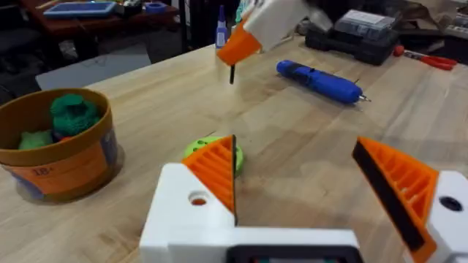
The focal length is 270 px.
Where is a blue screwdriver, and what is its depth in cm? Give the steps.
Location: (338, 88)
Endpoints: (276, 67), (370, 100)
Span in pixels = sqrt((370 - 276)^2 + (100 - 67)^2) = 100 px
True span: about 22.3 cm
Depth = focal length * true span / span in pixels = 270 * 22.3 / 100 = 60.2 cm
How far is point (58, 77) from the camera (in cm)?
132.6
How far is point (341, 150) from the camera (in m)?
0.448
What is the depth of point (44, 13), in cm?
129.9
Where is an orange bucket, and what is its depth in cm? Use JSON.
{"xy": [61, 170], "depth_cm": 30.5}
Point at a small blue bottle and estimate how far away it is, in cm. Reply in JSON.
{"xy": [221, 29], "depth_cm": 76.7}
